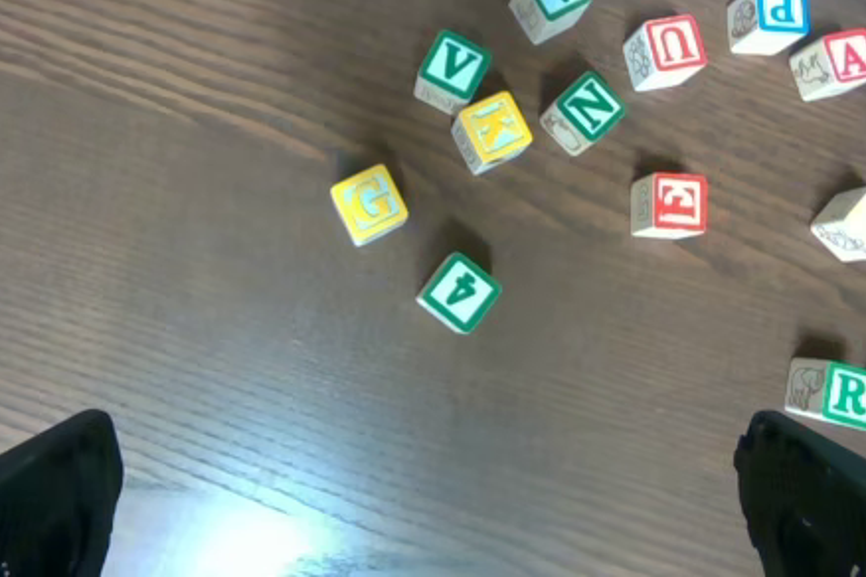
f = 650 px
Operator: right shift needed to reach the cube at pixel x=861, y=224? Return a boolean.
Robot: true
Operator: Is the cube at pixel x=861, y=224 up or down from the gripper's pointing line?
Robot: down
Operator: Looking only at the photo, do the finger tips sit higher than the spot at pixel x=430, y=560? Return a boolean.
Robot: true
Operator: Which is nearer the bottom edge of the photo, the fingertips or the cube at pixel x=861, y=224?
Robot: the fingertips
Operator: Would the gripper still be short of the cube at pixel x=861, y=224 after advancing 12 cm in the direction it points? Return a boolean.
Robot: true
